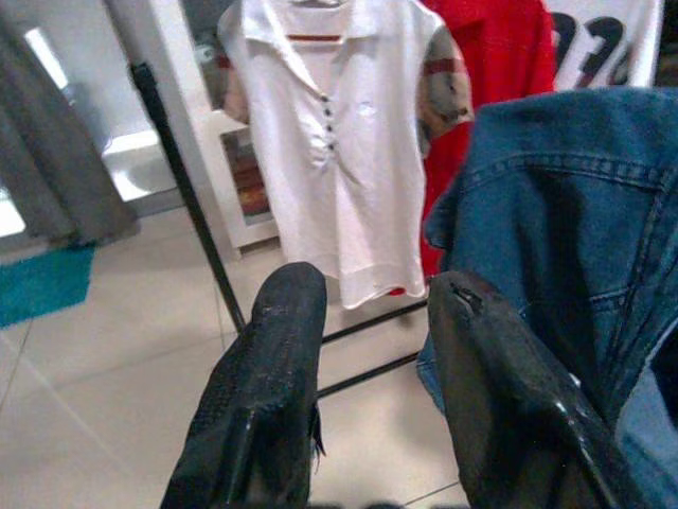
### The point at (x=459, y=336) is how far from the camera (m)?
0.078

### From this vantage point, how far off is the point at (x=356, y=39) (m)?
0.545

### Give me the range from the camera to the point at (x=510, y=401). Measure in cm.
6.3

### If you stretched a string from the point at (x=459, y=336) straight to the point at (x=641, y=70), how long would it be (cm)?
77.9

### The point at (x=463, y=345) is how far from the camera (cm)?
7.6

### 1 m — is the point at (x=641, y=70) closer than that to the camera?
yes

